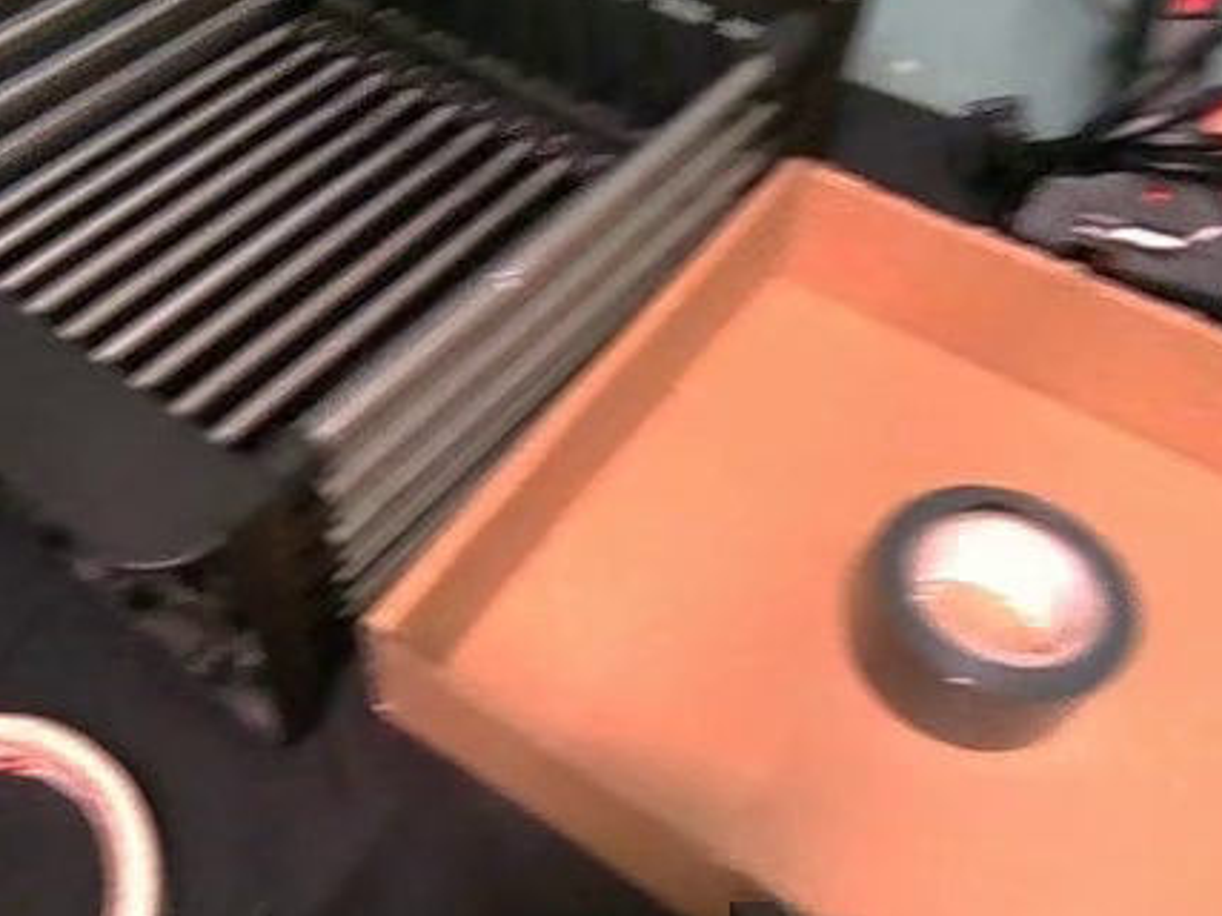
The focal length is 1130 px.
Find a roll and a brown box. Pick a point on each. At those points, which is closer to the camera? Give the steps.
Roll: pixel (991, 608), depth ≈ 28.4 cm
Brown box: pixel (1120, 903), depth ≈ 24.2 cm
Compare the depths: 24.2 < 28.4
Answer: brown box
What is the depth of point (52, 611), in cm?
29.1
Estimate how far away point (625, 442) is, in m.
0.315
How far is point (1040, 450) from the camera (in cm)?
31.5
